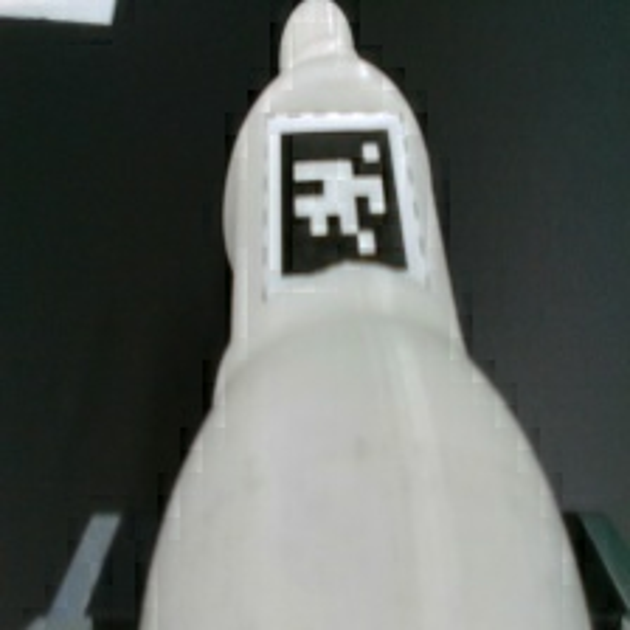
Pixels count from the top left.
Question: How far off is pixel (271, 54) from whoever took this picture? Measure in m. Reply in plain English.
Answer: From the lens, pixel (271, 54) is about 0.144 m away.

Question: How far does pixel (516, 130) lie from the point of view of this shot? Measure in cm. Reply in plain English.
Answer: Pixel (516, 130) lies at roughly 14.2 cm from the camera.

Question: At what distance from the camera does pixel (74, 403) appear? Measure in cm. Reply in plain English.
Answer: The z-distance from the camera to pixel (74, 403) is 10.6 cm.

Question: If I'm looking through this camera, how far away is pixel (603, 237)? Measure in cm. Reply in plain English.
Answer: Pixel (603, 237) lies at roughly 13.2 cm from the camera.

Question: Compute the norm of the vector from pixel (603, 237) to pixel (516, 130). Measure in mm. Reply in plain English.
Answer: The segment joining pixel (603, 237) and pixel (516, 130) has a length of 31 mm.

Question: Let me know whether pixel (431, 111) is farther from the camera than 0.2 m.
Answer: No

